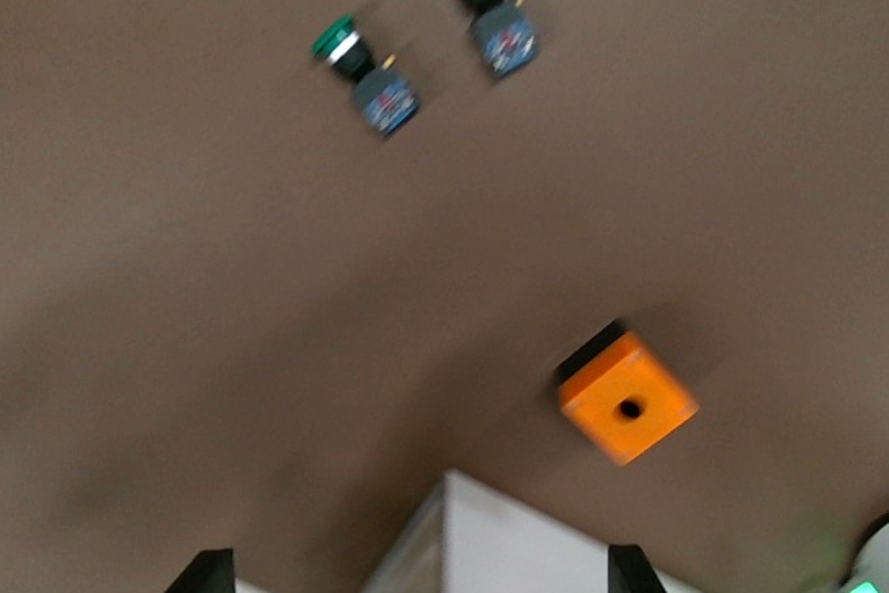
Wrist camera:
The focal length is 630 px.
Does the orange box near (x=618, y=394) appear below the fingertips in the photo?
No
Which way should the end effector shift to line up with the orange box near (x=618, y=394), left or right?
Right
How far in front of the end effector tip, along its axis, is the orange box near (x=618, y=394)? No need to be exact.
329 mm
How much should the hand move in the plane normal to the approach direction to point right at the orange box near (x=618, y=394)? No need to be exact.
Right by 134 mm / down by 31 mm
